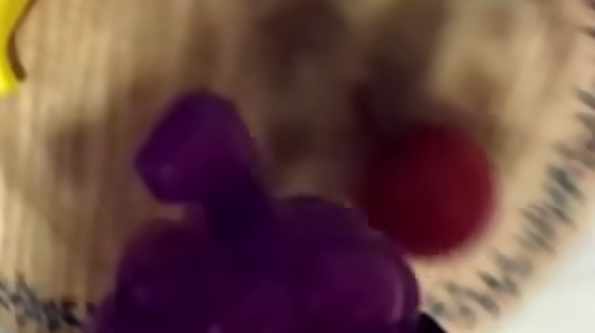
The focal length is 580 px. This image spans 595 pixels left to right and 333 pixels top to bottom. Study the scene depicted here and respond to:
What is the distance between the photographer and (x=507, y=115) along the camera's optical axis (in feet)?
0.654

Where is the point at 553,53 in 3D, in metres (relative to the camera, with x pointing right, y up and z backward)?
(0.094, 0.042, -0.193)

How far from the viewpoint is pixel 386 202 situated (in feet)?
0.578

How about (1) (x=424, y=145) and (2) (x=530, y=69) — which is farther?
(2) (x=530, y=69)

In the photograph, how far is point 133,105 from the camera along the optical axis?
0.188m

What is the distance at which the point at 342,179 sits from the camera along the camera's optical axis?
20.2 centimetres

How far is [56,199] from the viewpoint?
0.631ft

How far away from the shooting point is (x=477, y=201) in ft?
0.554

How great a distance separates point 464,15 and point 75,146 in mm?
142

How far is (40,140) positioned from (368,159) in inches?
4.56

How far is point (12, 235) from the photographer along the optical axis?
19.2 centimetres

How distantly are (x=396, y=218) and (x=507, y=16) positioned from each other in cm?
8.4

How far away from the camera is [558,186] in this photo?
206 millimetres

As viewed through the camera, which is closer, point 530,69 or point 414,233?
point 414,233

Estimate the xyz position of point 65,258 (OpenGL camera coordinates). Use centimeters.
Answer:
(-8.6, -3.3, -19.7)

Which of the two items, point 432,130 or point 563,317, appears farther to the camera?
point 563,317

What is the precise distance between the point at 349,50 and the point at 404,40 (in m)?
0.019

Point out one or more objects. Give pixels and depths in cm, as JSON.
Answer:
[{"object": "round wooden board", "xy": [74, 71], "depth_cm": 18.2}, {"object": "small red fruit", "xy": [427, 187], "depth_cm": 16.9}]
